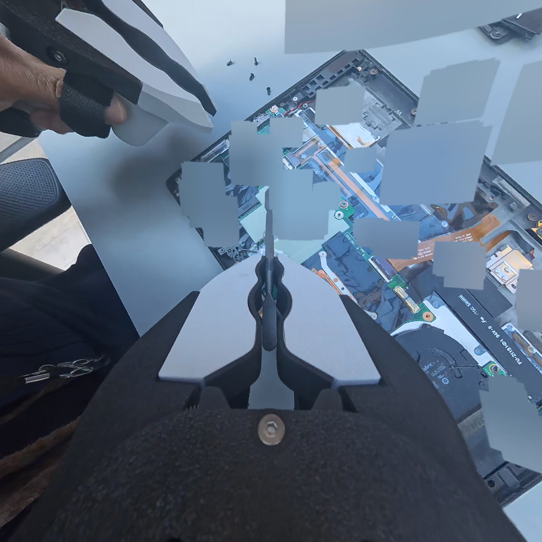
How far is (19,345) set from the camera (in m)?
0.180

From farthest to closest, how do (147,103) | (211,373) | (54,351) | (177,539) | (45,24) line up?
(54,351), (147,103), (45,24), (211,373), (177,539)

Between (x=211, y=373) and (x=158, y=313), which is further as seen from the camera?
(x=158, y=313)

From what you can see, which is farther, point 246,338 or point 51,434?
point 51,434

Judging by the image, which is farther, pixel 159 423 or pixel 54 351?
pixel 54 351

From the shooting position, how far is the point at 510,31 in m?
0.192

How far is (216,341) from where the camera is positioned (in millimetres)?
74

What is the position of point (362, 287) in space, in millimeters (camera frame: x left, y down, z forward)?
(-67, 12, 168)

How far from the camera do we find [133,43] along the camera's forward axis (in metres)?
0.152

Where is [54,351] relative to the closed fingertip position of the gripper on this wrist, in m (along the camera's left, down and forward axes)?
(0.188, 0.078, 0.053)

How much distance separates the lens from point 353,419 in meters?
0.052

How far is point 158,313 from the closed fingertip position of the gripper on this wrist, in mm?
121

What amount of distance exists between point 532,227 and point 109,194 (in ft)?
1.164

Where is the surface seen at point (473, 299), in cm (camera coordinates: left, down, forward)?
(-14.1, 2.0, 15.8)

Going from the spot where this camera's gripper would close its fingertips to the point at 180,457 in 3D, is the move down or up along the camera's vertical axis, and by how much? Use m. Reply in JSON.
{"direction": "down", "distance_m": 0.045}

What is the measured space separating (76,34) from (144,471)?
0.193 metres

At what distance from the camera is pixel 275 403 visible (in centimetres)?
17.3

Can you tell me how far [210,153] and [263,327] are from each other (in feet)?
0.566

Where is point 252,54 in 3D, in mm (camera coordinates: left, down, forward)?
(19, -217, 228)

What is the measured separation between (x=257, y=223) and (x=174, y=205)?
0.283 feet

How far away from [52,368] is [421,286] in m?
0.297

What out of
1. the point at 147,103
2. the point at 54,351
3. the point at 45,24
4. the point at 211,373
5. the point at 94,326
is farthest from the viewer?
the point at 94,326

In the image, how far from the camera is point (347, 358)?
6.9 centimetres

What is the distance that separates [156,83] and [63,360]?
231 mm

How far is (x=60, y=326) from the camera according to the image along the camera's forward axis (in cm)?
21.6

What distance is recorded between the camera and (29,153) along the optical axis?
1.290 m

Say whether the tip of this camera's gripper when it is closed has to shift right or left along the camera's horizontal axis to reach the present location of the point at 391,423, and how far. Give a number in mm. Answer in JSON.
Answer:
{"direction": "right", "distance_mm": 29}
